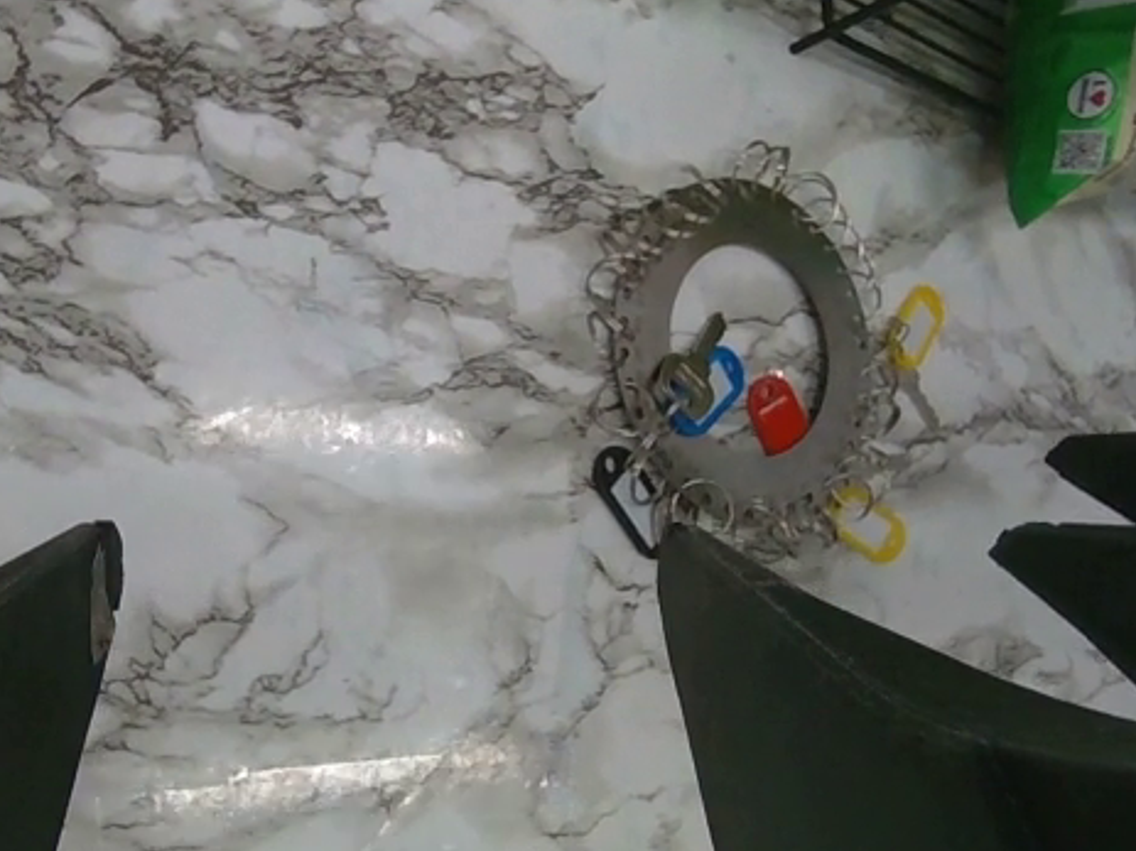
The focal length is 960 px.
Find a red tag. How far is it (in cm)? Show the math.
Location: (776, 413)
Endpoints: (758, 379), (791, 444)
Apparent size = sqrt((791 - 758)**2 + (444 - 379)**2) = 73 px
True size ~ 3.1 cm
Distance from the camera = focal length * true size / apparent size = 960 * 3.1 / 73 = 40.8 cm
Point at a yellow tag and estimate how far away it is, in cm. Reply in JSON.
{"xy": [923, 297], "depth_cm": 44.6}
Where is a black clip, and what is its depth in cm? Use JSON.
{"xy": [612, 462], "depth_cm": 35.5}
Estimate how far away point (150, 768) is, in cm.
27.3
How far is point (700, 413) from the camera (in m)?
0.363
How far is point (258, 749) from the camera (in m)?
0.288
